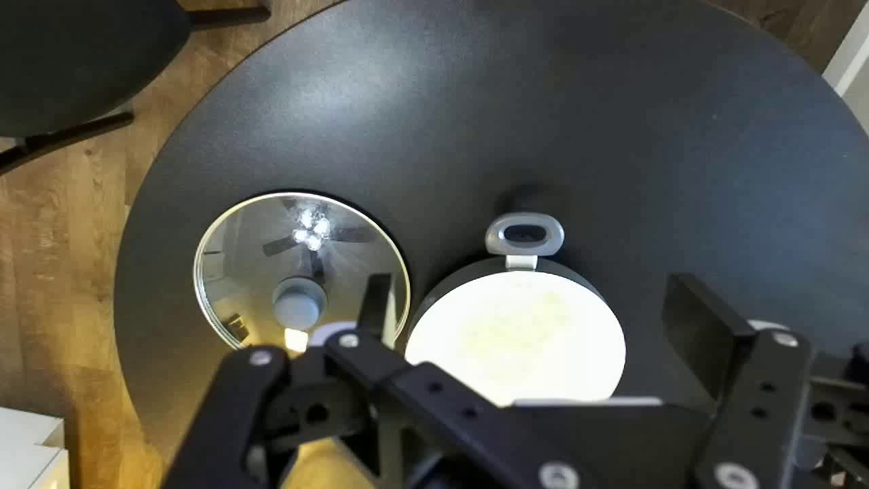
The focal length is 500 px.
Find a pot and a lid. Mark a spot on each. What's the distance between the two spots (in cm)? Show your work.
Pot: pixel (517, 328), depth ~ 63.6 cm
Lid: pixel (290, 252), depth ~ 60.0 cm
Difference in the image plane ~ 29.5 cm
Depth difference = 63.6 - 60.0 = 3.6 cm
Straight-line distance = sqrt(difference in the image plane**2 + depth difference**2) = sqrt(29.5**2 + 3.6**2) = 29.7 cm
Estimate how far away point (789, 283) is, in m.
0.62
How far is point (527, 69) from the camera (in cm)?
51.1
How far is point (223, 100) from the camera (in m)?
0.53
